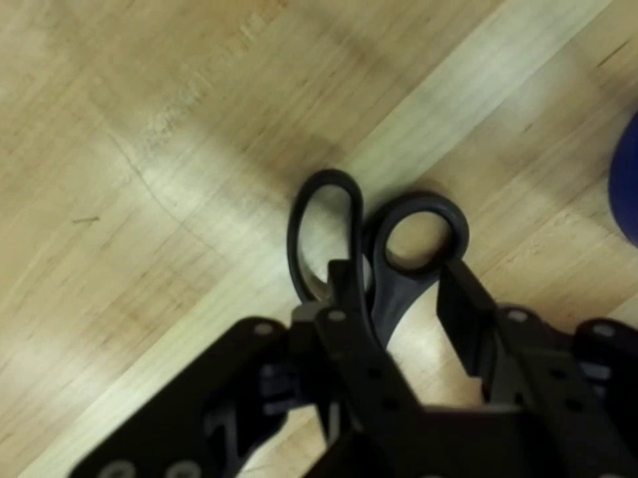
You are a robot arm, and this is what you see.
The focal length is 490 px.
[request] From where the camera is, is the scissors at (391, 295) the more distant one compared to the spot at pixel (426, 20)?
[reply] Yes.
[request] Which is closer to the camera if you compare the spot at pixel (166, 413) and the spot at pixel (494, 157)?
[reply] spot at pixel (166, 413)
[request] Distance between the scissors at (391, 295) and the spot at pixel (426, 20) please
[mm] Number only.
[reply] 106
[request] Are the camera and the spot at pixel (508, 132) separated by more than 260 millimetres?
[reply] No.
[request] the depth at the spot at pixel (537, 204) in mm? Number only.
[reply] 198
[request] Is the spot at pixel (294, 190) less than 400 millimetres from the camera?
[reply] Yes.
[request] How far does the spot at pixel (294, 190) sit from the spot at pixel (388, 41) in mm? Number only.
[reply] 65
